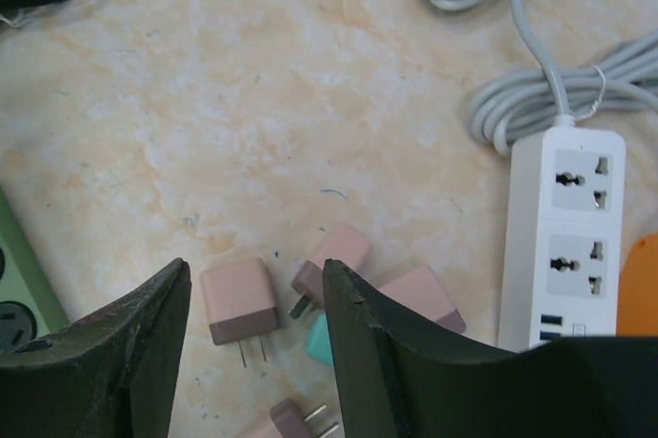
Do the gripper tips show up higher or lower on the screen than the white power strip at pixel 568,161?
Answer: The gripper tips are lower in the picture.
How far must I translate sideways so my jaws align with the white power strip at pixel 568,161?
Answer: Just about 17.7 cm to the right.
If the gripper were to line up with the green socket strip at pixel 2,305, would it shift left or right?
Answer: From what I can see, left.
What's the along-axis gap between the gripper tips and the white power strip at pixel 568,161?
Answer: About 9.4 cm.
